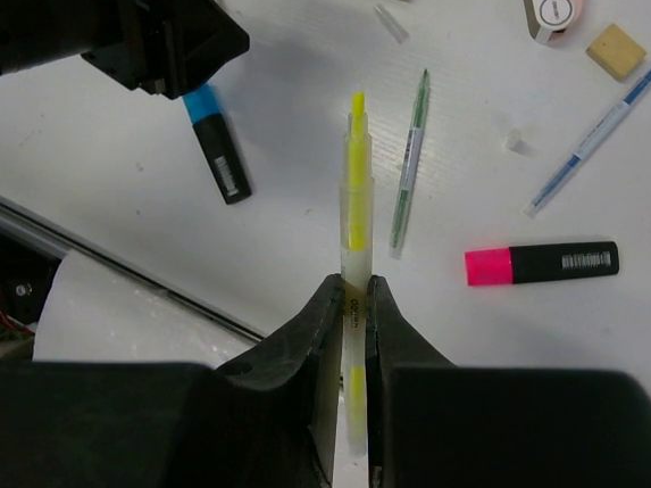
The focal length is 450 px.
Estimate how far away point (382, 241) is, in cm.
35.1
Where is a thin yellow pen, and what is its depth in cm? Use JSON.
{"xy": [355, 204], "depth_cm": 12.8}
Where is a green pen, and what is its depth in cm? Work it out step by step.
Location: (409, 165)
Edge pixels: (393, 256), (427, 70)
Span in the image = √((427 - 393)² + (256 - 70)²) = 189 px
Physical span ≈ 14.5 cm
Distance = focal length × physical span / span in the image = 450 × 14.5 / 189 = 34.5 cm
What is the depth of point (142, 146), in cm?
39.5
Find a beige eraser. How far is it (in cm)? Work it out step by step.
Location: (616, 52)
Edge pixels: (598, 36), (634, 68)
Span in the image = √((634 - 598)² + (68 - 36)²) = 48 px
Physical span ≈ 3.3 cm
Distance = focal length × physical span / span in the image = 450 × 3.3 / 48 = 30.9 cm
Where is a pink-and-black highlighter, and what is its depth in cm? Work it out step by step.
Location: (544, 263)
Edge pixels: (466, 269), (619, 256)
Span in the image = √((619 - 466)² + (269 - 256)²) = 154 px
Physical span ≈ 10.4 cm
Distance = focal length × physical span / span in the image = 450 × 10.4 / 154 = 30.4 cm
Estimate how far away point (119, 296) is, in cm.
39.4
